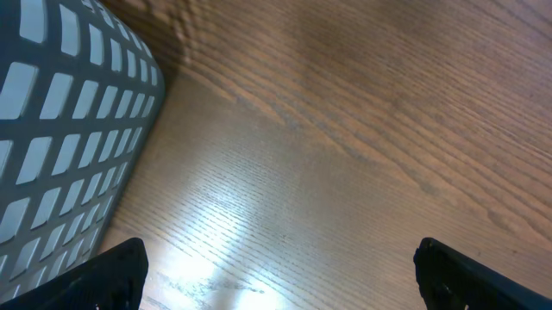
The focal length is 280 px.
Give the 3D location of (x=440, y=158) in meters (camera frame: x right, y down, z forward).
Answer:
(0.174, 0.003, 0.300)

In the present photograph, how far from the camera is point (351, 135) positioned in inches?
11.84

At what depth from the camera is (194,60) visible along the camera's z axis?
11.76 inches

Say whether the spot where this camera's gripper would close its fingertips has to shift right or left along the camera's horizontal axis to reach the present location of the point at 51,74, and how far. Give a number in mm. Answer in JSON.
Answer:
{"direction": "left", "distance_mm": 106}

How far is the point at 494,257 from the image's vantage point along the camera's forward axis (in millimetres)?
308

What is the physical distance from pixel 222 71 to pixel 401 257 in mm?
284

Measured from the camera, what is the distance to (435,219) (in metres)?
0.306

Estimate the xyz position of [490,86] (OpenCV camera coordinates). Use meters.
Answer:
(0.222, -0.073, 0.290)

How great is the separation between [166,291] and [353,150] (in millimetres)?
271

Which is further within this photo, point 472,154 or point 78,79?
point 472,154

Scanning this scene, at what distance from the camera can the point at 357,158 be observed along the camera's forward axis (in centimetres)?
30.3

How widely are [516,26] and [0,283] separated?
0.471m

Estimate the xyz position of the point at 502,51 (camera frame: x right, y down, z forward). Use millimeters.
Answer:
(231, -108, 286)

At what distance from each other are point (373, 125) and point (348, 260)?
153 mm

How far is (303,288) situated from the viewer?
0.320 m

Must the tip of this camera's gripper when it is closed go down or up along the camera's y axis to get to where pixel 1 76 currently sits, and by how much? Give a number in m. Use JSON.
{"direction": "up", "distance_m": 0.065}

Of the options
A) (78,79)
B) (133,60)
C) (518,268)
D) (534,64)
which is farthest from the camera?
(518,268)

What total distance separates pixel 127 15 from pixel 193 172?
182 mm

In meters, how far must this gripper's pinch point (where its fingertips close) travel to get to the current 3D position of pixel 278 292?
0.258

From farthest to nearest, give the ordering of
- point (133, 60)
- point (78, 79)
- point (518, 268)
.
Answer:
point (518, 268)
point (133, 60)
point (78, 79)

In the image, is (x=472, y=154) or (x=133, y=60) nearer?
(x=133, y=60)

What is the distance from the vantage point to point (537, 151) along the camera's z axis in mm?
295

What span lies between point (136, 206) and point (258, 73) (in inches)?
7.97

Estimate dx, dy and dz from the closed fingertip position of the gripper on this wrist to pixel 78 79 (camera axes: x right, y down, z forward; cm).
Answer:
(-10.6, -7.4, 5.2)

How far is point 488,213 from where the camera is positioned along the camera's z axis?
0.996 ft

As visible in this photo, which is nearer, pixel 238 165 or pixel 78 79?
pixel 78 79

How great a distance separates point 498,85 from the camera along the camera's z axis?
0.951 feet
